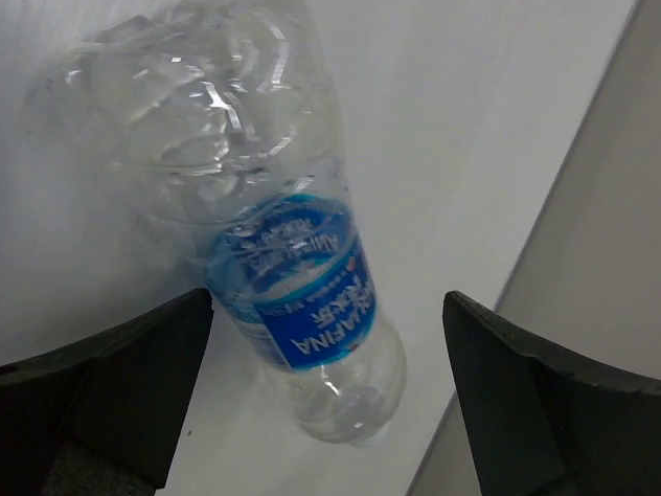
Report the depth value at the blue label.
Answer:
0.132 meters
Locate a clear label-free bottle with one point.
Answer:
The camera can't see the clear label-free bottle from here.
